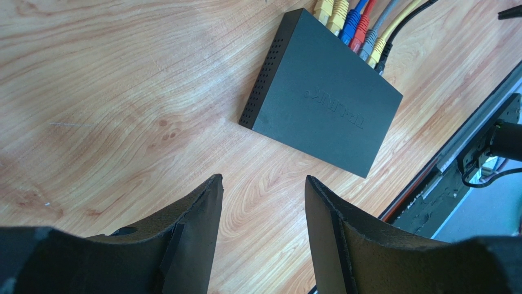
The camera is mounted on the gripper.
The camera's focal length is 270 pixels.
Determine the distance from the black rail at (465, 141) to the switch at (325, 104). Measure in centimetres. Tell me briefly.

The distance from the black rail at (465, 141) to the switch at (325, 104) is 35.9 centimetres.

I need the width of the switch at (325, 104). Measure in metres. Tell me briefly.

Measured across, the switch at (325, 104) comes to 0.098 metres.

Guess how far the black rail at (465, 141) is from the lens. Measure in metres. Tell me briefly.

The black rail at (465, 141) has a depth from the camera of 0.445 metres.

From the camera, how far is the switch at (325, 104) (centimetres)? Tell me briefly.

The distance between the lens and the switch at (325, 104) is 23.2 centimetres.

